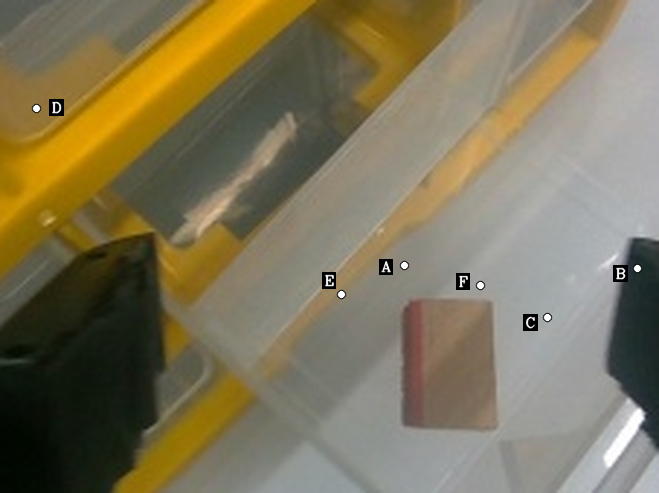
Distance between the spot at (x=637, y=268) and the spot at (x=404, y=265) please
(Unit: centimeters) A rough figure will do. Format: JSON {"estimate_cm": 23}
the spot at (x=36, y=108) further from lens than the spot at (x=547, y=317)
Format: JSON {"estimate": false}
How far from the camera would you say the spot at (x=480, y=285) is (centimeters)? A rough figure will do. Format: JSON {"estimate_cm": 31}
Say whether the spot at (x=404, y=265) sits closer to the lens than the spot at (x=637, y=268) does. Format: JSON {"estimate": false}
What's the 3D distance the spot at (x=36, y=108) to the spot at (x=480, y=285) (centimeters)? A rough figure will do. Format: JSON {"estimate_cm": 24}
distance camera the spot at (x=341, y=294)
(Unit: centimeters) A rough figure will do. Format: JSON {"estimate_cm": 31}
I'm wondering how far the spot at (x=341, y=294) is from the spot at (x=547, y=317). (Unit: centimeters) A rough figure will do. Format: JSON {"estimate_cm": 10}
